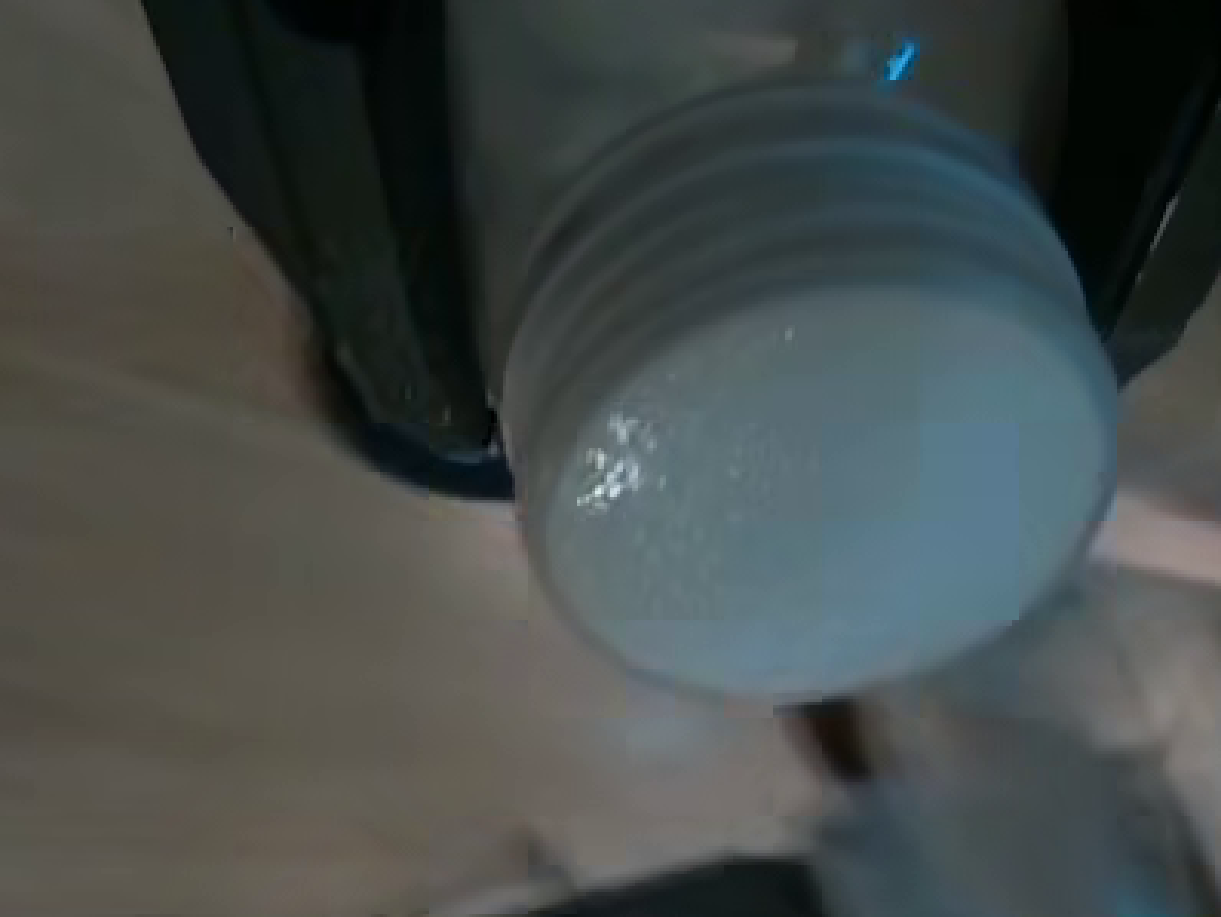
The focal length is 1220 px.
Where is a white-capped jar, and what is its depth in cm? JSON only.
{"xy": [793, 357], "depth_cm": 6.5}
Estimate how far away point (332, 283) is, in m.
0.073
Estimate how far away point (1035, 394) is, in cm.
6.7
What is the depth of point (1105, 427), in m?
0.068
